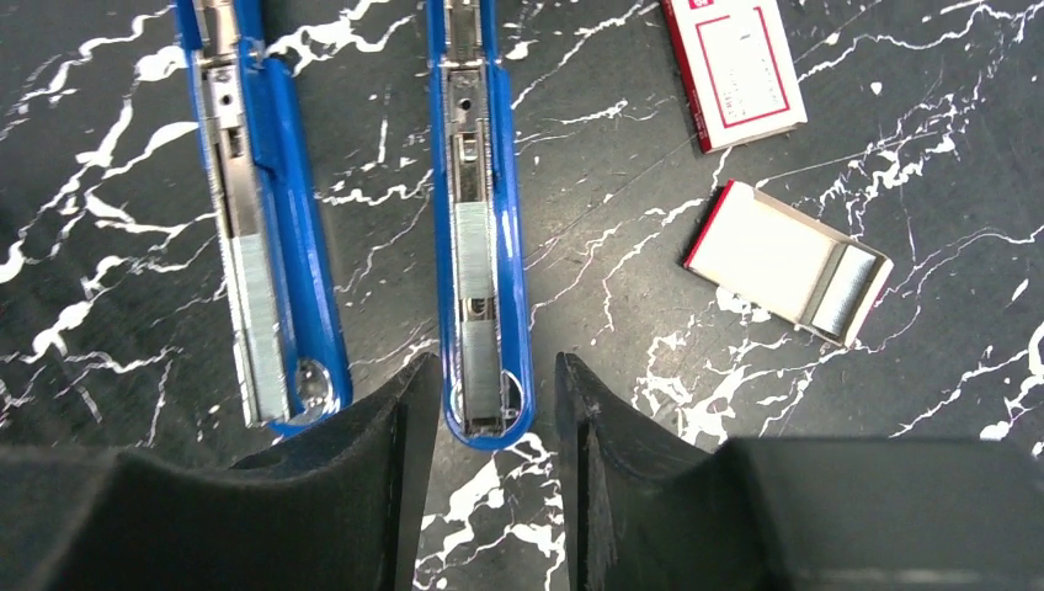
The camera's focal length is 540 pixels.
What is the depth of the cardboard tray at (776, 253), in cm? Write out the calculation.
True size ≈ 7.3 cm
Edges: (703, 220), (871, 306)
Size in pixels = √((871 − 703)² + (306 − 220)²) = 189 px
Depth = focal length × true size ÷ size in pixels = 540 × 7.3 ÷ 189 = 20.9 cm
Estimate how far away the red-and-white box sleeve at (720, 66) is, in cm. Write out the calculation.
True size ≈ 4.1 cm
Edges: (682, 77), (788, 49)
Size in pixels = √((788 − 682)² + (77 − 49)²) = 110 px
Depth = focal length × true size ÷ size in pixels = 540 × 4.1 ÷ 110 = 20.1 cm
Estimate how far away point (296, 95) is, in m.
0.22
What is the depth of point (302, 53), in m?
0.22
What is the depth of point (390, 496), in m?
0.09
